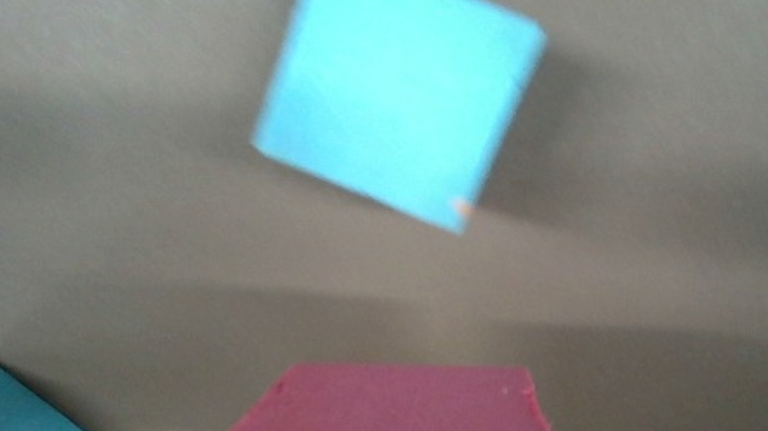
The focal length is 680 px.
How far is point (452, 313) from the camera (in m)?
0.258
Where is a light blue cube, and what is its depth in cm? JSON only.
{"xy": [403, 72], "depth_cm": 17.8}
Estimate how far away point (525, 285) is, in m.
0.253
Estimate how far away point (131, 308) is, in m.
0.265
